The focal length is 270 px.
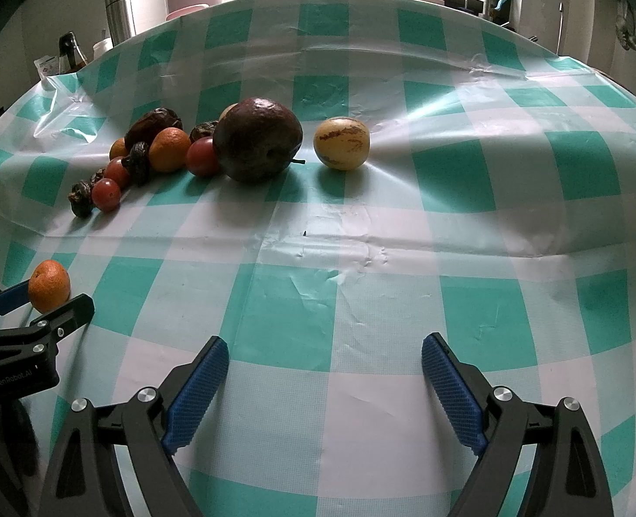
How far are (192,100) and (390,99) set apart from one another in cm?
21.8

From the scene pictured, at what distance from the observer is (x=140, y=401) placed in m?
0.06

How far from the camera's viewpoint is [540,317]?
11.7 centimetres

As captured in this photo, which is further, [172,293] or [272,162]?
[272,162]

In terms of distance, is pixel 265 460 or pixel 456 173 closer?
pixel 265 460

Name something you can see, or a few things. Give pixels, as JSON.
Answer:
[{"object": "steel flask", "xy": [118, 15]}, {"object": "bottle", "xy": [70, 53]}]

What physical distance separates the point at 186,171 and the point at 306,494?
0.26 m

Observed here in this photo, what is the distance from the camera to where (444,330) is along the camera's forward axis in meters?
0.12

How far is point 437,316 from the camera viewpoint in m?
0.12

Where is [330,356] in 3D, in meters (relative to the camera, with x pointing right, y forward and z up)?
(0.006, 0.116, -0.044)

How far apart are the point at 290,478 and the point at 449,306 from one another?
0.11 metres

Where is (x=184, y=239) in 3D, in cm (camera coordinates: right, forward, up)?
(-9.1, 16.8, 1.4)

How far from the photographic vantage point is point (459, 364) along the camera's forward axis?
82 millimetres

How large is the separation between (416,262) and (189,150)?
19.9 cm

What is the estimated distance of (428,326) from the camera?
0.400 feet

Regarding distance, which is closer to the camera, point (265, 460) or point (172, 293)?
point (265, 460)

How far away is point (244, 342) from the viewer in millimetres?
122

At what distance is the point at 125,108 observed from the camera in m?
0.25
